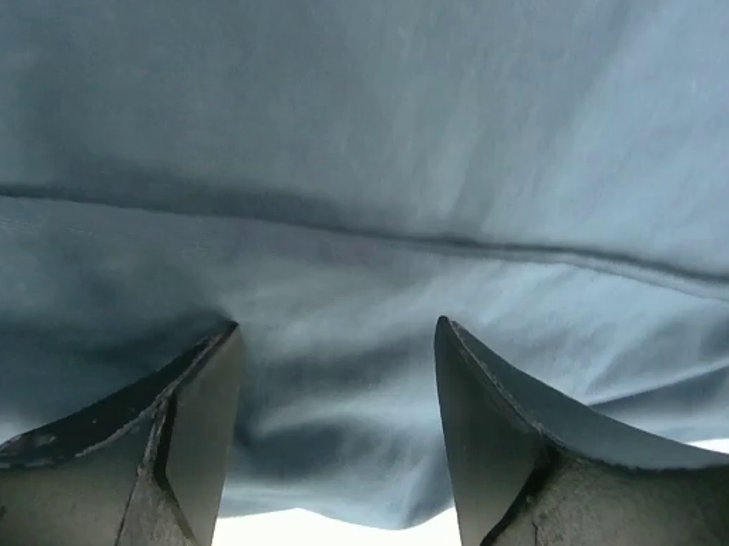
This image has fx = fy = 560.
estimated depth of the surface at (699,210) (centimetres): 19
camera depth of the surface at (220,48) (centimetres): 10
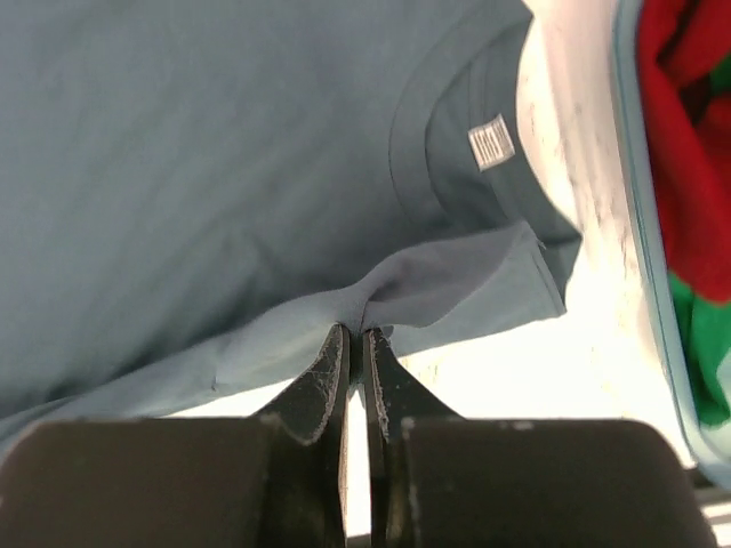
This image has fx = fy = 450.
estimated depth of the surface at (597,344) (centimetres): 34
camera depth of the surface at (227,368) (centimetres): 34
